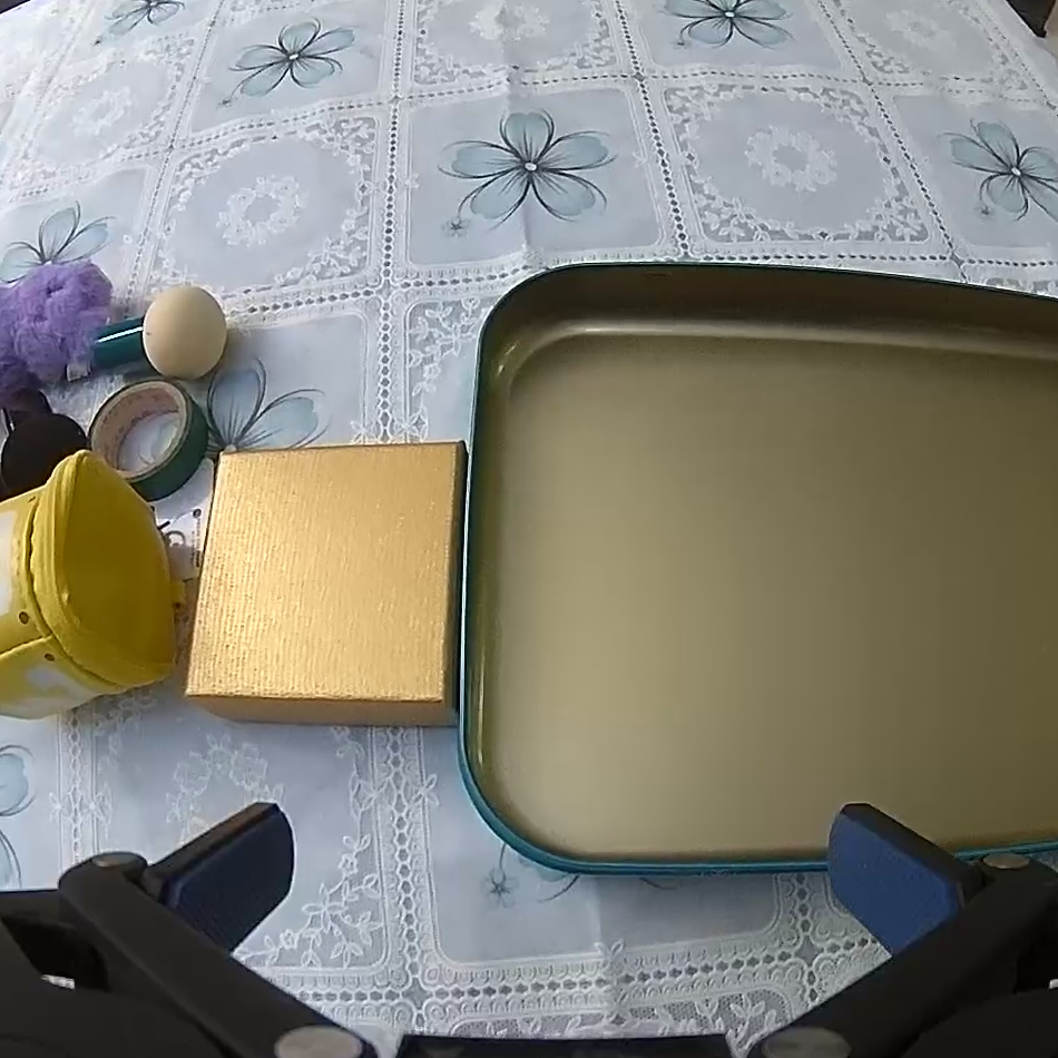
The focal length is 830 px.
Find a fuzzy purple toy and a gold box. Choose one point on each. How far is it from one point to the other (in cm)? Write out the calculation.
Fuzzy purple toy: pixel (25, 330), depth ≈ 28.7 cm
Gold box: pixel (331, 583), depth ≈ 24.5 cm
Offset across the image ≈ 19.6 cm
Depth offset = 28.7 − 24.5 = 4.2 cm
Straight-line distance = √(offset across the image² + depth offset²) = √(19.6² + 4.2²) = 20.0 cm
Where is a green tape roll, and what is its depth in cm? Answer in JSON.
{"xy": [153, 436], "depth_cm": 30.3}
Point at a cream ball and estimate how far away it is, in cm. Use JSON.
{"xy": [188, 324], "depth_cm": 28.7}
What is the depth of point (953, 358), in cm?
30.1
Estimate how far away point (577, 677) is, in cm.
26.9
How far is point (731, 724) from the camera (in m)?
0.264
